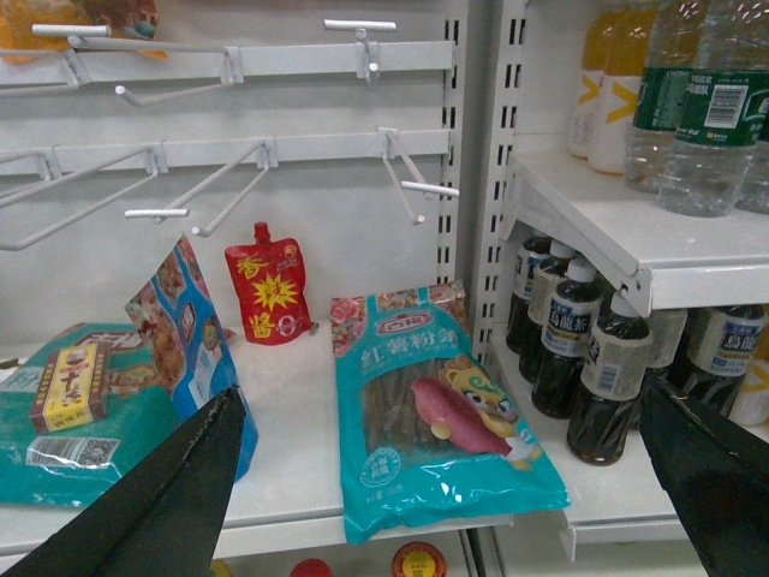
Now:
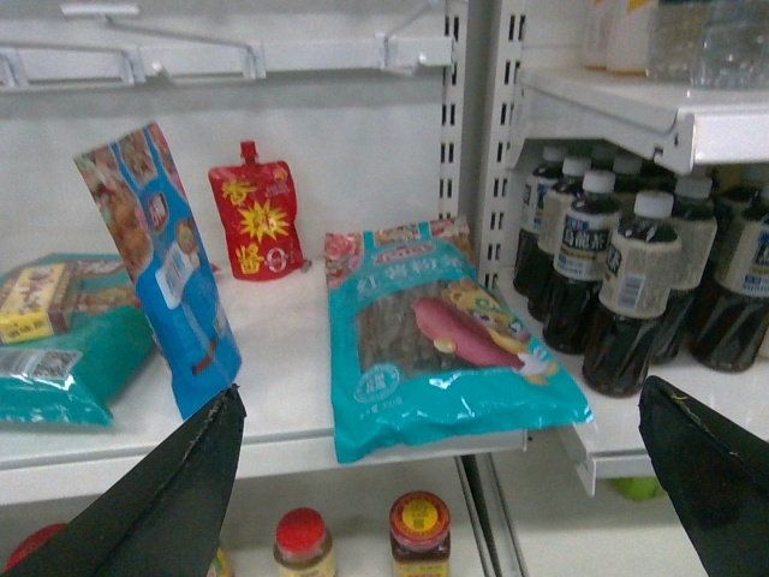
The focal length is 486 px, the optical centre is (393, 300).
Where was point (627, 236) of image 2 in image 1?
[605, 330]
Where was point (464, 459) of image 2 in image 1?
hidden
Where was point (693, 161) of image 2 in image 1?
[651, 308]
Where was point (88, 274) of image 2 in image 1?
[116, 349]
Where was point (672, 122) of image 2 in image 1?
[634, 270]
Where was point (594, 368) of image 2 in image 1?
[577, 437]
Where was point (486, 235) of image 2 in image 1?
[480, 295]
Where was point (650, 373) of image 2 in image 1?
[629, 438]
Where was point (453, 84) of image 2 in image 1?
[450, 165]
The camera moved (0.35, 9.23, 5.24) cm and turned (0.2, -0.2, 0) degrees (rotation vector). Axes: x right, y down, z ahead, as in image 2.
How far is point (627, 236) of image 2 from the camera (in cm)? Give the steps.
Match in image 1: (605, 330)
Lens distortion: small
With the camera's turn undone = (605, 330) rotated by (-0.2, 0.2, 0) degrees = (607, 332)
Shift in y = 332 − 236 = 96 px
Pixels from centre = 332 − 300 = 32 px
Depth = (focal length × move down − pixels from centre × move ahead) / shift = (486 × 9.23 − 32 × 5.24) / 96 = (4485.78 − 167.68) / 96 = 4318.1 / 96 = 45.0 cm
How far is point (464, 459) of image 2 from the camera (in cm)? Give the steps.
Match in image 1: hidden, so can't triangulate
Depth ≈ 84.1 cm
